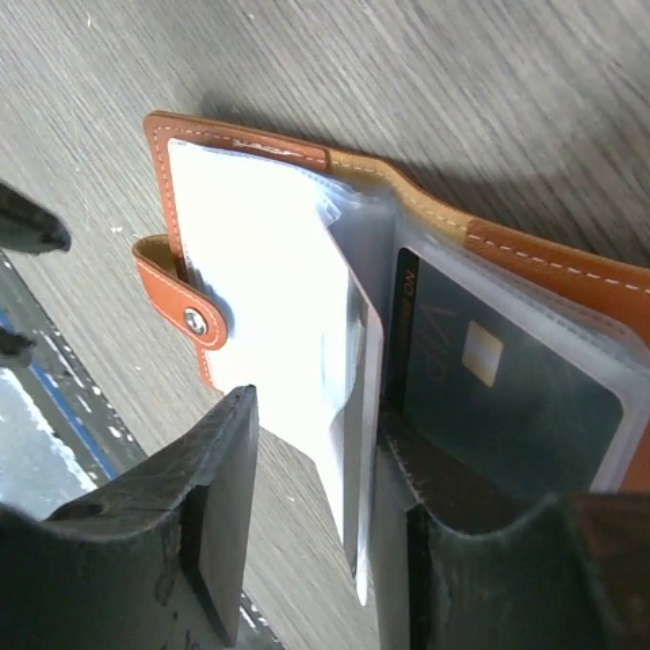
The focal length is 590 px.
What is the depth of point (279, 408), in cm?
17.7
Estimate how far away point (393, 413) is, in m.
0.12
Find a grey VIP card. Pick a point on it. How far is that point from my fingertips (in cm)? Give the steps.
Where the fingertips would meet: at (306, 403), depth ≈ 14.9 cm
Grey VIP card: at (490, 396), depth ≈ 11.2 cm
Ahead = object depth - fingertip depth = 11.2 - 14.9 = -3.7 cm
Right of the fingertips ≈ 3.6 cm
Down from the fingertips ≈ -0.6 cm
Total distance = √(ahead² + right² + down²) = √((-3.7)² + 3.6² + (-0.6)²) = 5.2 cm
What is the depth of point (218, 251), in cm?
16.2
